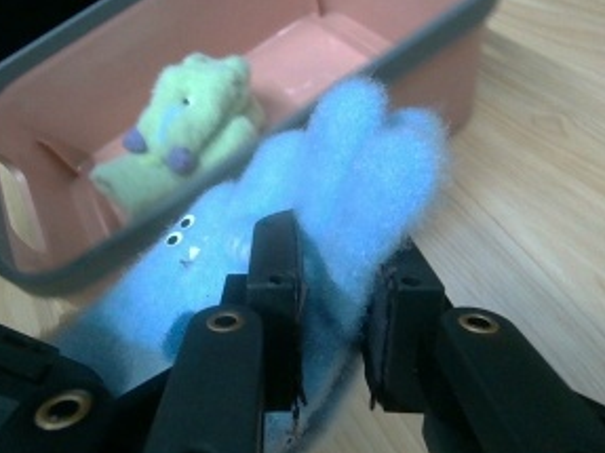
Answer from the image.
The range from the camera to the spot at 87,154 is 0.341m.
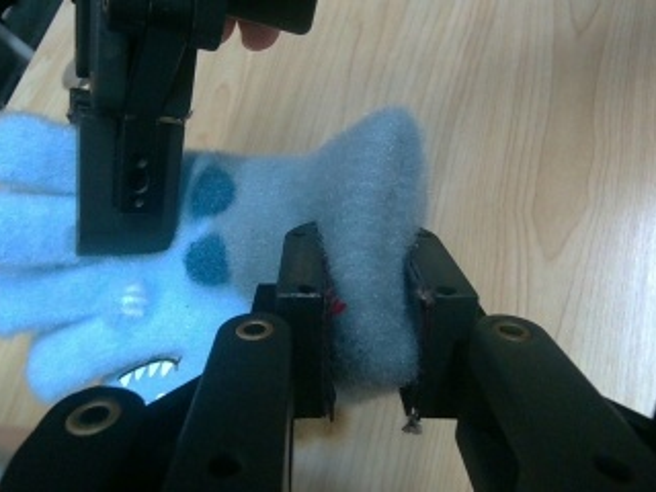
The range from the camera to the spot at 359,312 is 0.076m.
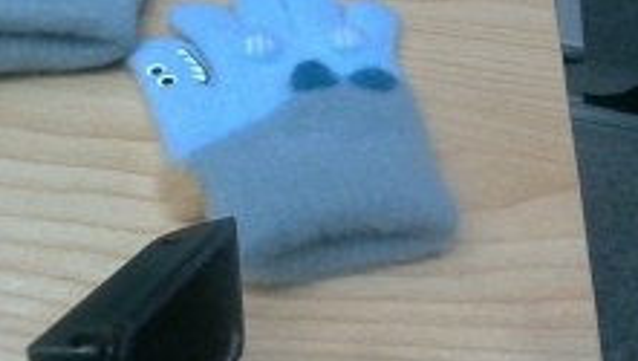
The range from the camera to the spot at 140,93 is 0.200m.
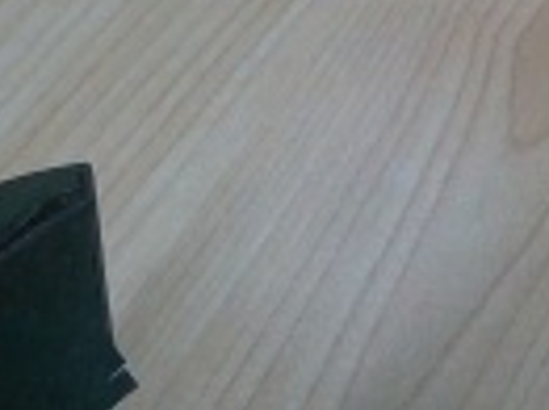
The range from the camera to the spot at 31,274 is 0.083m.
